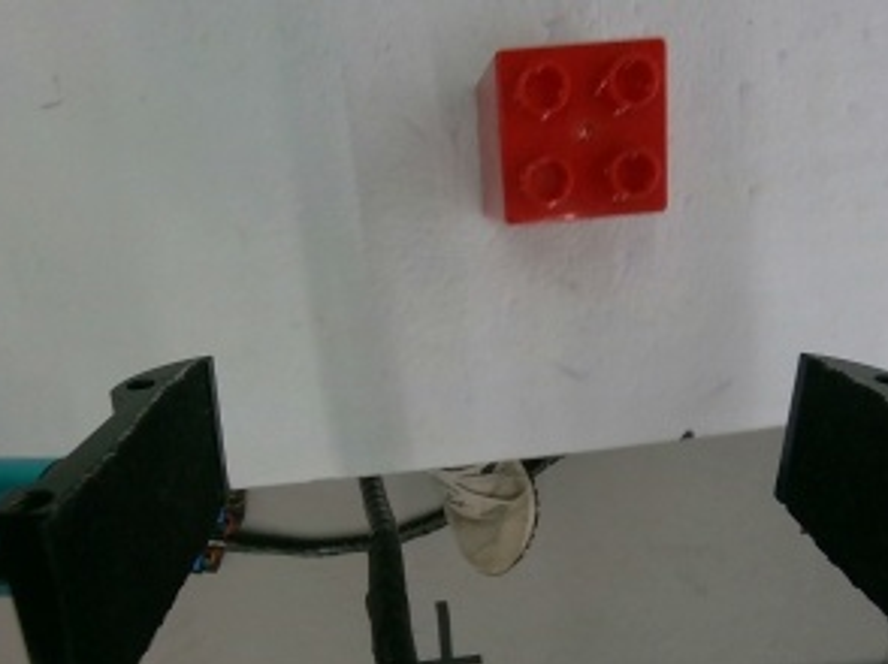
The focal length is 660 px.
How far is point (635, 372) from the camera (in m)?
0.178
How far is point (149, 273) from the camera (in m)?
0.167
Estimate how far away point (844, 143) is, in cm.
16.5
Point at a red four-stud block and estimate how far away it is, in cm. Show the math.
Position in the image: (578, 128)
Edge pixels: (571, 42), (579, 217)
Apparent size = √((579 - 571)² + (217 - 42)²) = 175 px
True size ≈ 3.1 cm
Distance from the camera = focal length · true size / apparent size = 660 · 3.1 / 175 = 11.7 cm
